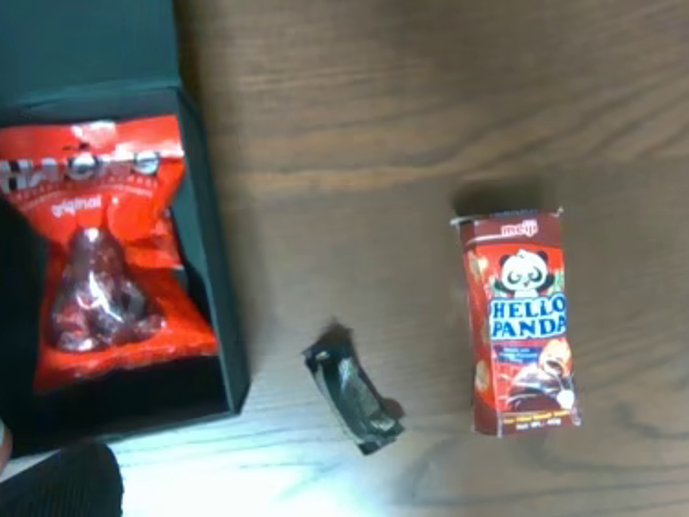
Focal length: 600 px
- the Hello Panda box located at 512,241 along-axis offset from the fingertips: 280 millimeters.
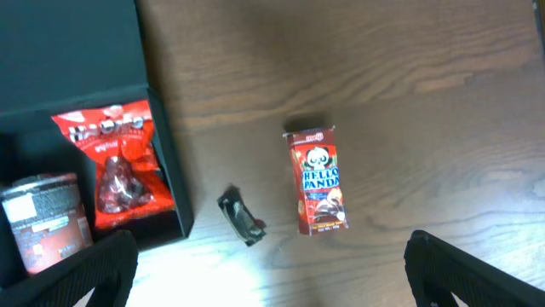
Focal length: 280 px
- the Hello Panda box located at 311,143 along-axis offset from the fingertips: 274 millimeters.
